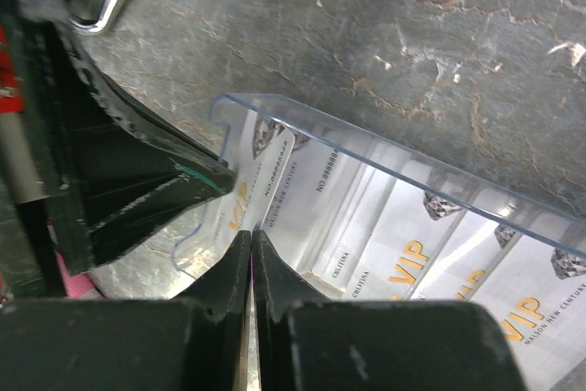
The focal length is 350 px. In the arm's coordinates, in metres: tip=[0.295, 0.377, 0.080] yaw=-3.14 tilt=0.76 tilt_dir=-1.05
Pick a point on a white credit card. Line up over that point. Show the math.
White credit card: at (537, 293)
Where the gripper would land: (289, 209)
Gap right in the picture ~ 0.117 m
Gap up in the picture ~ -0.029 m
Picture right, in the arm's axes = (cos(yaw), sin(yaw)) = (cos(-3.14), sin(-3.14)) = (-1.000, -0.002)
Picture up, in the arm's axes = (-sin(yaw), cos(yaw)) = (0.002, -1.000)
Move = gap right * picture right + gap up * picture up = 0.117 * (-1.000, -0.002) + (-0.029) * (0.002, -1.000) = (-0.117, 0.029) m
Goal = tip + move = (0.295, 0.377) + (-0.117, 0.029) = (0.178, 0.406) m
Length of the move = sqrt((-0.117)**2 + 0.029**2) = 0.121 m
Lined up before moving (within 0.02 m)? 0.121 >= 0.02, so no
